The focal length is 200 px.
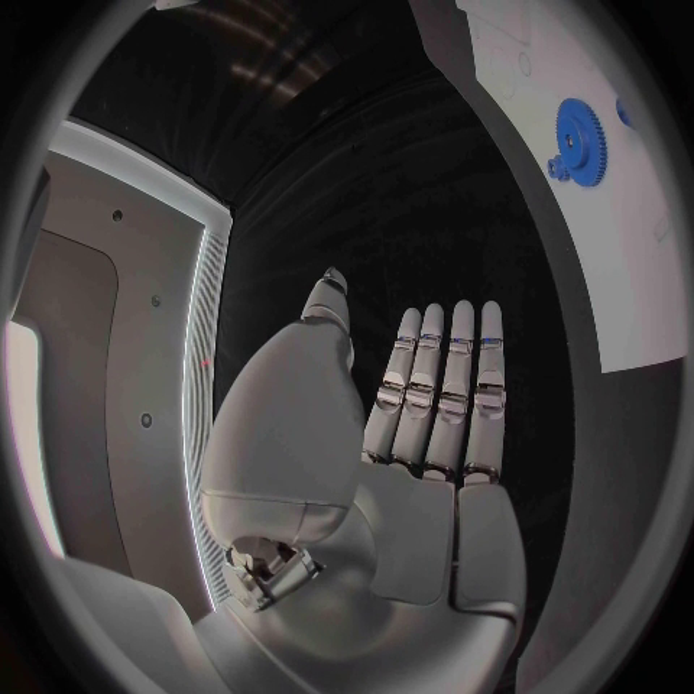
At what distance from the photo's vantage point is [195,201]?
1071mm

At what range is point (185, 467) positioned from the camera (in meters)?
0.87

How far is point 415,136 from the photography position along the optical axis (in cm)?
54.7

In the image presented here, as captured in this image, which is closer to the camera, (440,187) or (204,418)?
(440,187)

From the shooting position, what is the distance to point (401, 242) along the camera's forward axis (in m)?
0.54

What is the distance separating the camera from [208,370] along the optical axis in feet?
3.61

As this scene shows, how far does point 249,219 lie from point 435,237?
1240 mm

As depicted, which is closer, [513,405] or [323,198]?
[513,405]

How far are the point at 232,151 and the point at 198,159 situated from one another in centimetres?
26.6

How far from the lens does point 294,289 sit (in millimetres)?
760

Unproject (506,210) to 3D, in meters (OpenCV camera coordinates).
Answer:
(0.412, -0.293, 0.378)

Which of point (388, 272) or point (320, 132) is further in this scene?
point (320, 132)

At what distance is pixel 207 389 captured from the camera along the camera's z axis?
107.5cm

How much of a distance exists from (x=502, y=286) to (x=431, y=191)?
0.31 meters

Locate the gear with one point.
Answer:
(580, 138)

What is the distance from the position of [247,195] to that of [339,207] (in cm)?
109.7

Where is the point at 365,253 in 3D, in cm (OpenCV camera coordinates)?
(4.5, -24.0, 59.9)

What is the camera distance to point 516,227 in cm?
36.3
